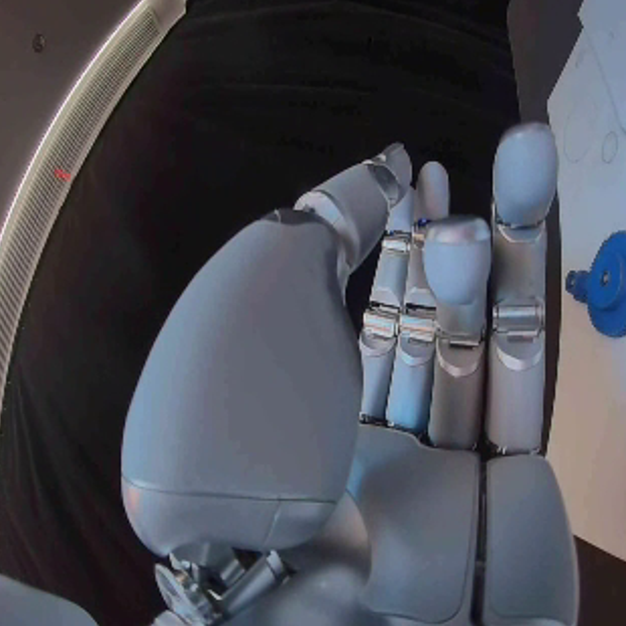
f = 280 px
depth check: the point at (283, 23) vs the point at (362, 63), which is farther
[1] the point at (283, 23)
[2] the point at (362, 63)
1
What is the distance between the camera and the point at (358, 89)?
[1] 123.5 centimetres
[2] 64.0 centimetres
2
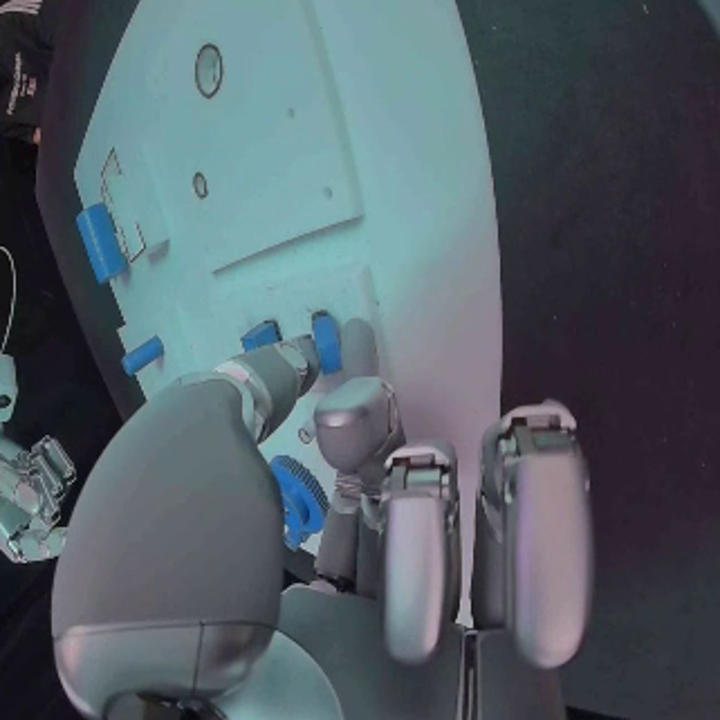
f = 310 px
What is the distance between the camera and the point at (180, 245)?
[1] 12.2 centimetres
[2] 18.5 centimetres
[3] 8.0 centimetres
2
